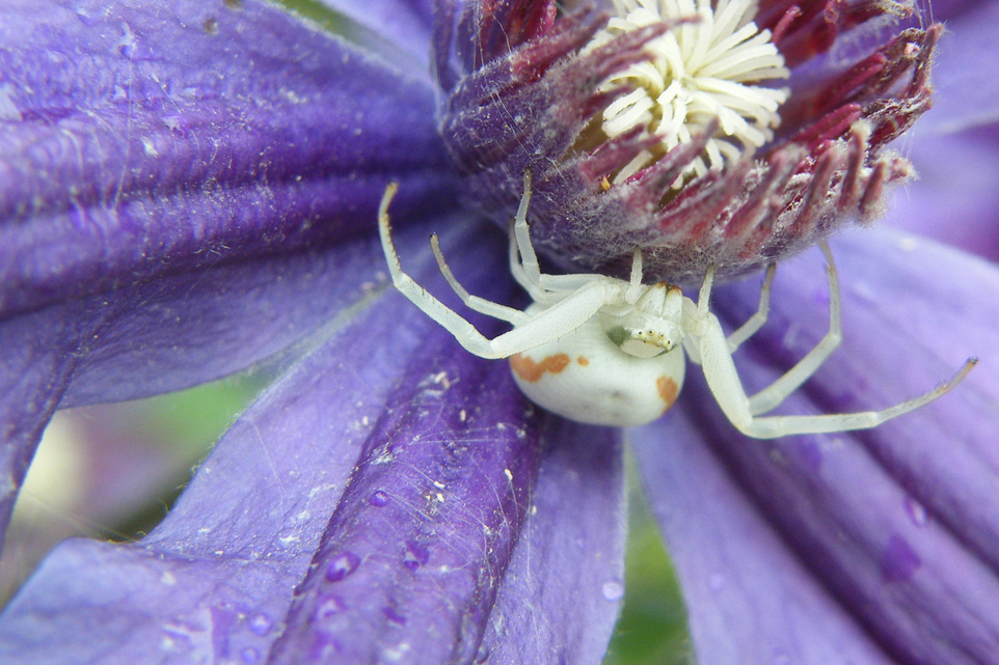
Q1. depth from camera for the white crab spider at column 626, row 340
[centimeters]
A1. That's 7.4 centimeters.

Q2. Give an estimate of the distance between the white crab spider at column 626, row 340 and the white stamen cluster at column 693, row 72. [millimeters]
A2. 10 millimeters or so.

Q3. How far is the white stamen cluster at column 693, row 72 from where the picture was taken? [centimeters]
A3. Roughly 7.4 centimeters from the viewpoint.

